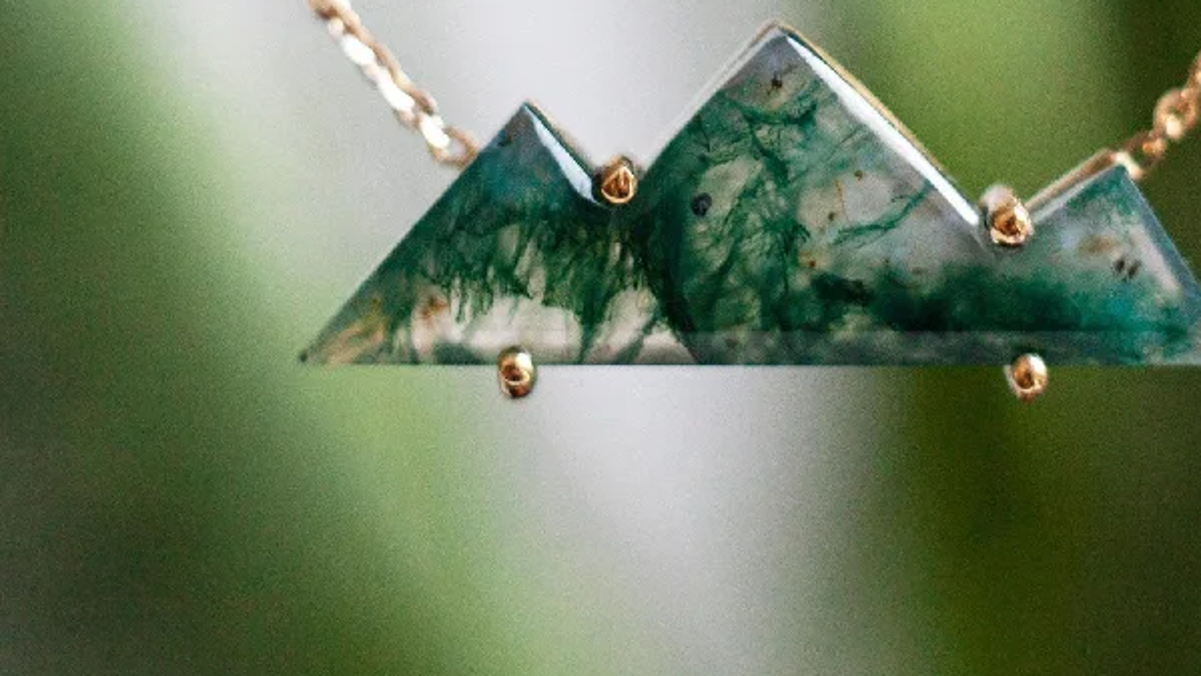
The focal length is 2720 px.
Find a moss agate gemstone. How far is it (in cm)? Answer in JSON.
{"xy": [772, 251], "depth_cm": 7.3}
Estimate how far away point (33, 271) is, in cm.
7.6
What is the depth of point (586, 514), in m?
0.084
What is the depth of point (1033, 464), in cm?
7.7
